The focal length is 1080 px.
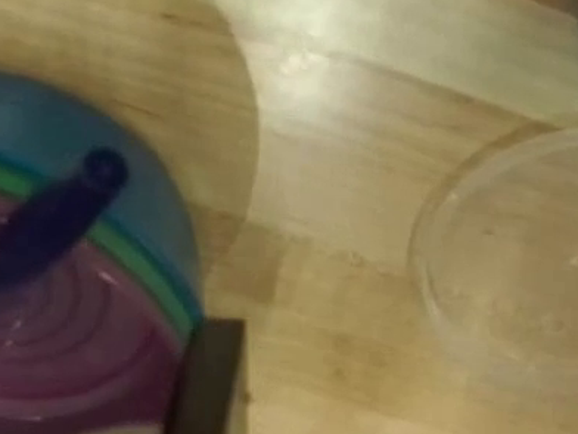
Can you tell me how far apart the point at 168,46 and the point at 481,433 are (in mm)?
148

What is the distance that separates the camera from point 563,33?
235 mm

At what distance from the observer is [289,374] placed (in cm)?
30.8

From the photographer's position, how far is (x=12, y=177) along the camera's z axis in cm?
20.4

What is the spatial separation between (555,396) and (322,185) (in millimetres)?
96

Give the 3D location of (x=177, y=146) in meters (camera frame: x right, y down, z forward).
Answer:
(-0.027, -0.017, 0.264)

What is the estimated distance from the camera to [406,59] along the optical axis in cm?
24.3

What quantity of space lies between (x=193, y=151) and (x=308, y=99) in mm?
32

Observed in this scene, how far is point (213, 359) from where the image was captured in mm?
140

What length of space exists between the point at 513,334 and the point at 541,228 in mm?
37

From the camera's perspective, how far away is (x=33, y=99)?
0.24 m

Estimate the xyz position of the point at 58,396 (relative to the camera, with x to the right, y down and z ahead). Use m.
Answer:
(-0.060, 0.047, 0.286)

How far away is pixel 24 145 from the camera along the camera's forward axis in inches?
8.52

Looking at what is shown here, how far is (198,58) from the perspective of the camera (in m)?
0.25

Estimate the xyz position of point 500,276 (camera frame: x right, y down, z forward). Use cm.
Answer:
(5.5, 1.6, 27.8)

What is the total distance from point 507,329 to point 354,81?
8.6 centimetres

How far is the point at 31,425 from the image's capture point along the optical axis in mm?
290
